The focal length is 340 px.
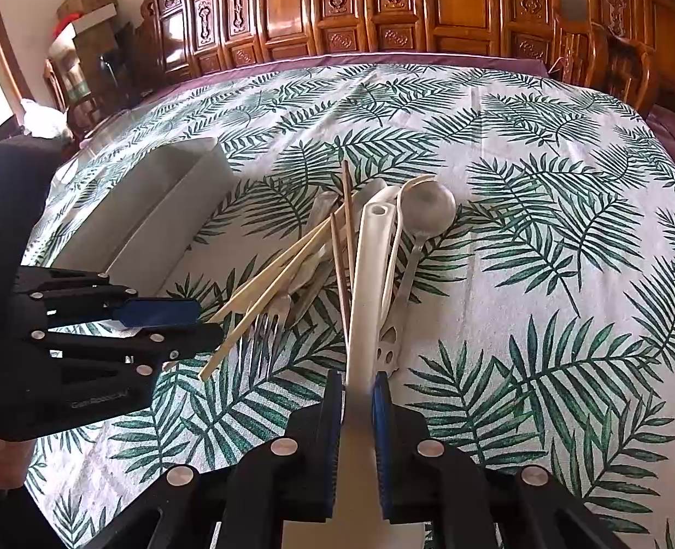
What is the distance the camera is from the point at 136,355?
0.420 ft

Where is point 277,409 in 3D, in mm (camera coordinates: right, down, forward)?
(-35, 76, 180)

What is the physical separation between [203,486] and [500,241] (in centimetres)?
23.8

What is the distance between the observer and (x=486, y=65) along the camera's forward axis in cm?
82.0

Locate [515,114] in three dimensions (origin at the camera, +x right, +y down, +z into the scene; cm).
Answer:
(23.0, -21.6, 36.4)

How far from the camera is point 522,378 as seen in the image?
16.3cm

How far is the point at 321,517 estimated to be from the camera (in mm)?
63

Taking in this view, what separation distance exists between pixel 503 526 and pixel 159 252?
0.288 meters

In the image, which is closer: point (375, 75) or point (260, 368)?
point (260, 368)

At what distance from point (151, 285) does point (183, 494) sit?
0.232 m

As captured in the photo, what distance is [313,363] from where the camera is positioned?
7.68 inches

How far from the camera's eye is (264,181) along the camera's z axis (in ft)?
1.100

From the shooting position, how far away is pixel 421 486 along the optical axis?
0.065 meters

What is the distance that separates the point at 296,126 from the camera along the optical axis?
41.7 cm

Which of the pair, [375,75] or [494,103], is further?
[375,75]

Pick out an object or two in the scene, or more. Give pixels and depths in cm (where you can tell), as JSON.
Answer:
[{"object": "metal ladle", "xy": [427, 204], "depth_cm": 24.9}, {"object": "metal fork", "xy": [271, 319], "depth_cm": 21.9}, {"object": "big white ladle", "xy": [367, 281]}, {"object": "palm-leaf tablecloth", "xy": [577, 281], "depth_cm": 19.4}]

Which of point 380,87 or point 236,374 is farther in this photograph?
point 380,87

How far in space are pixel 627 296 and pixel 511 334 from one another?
10.7 cm
